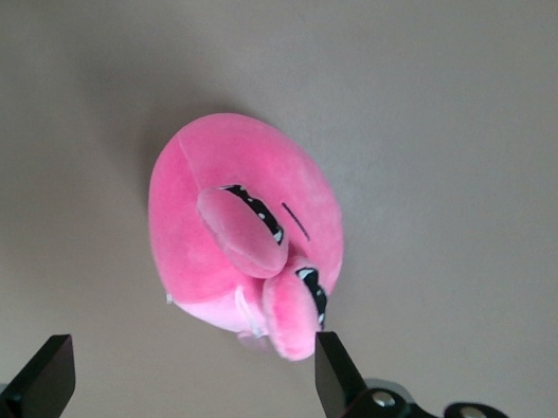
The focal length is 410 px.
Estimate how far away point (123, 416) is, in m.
0.45
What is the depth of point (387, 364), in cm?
41.8
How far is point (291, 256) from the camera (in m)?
0.25
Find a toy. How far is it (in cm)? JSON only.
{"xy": [246, 216], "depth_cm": 22.9}
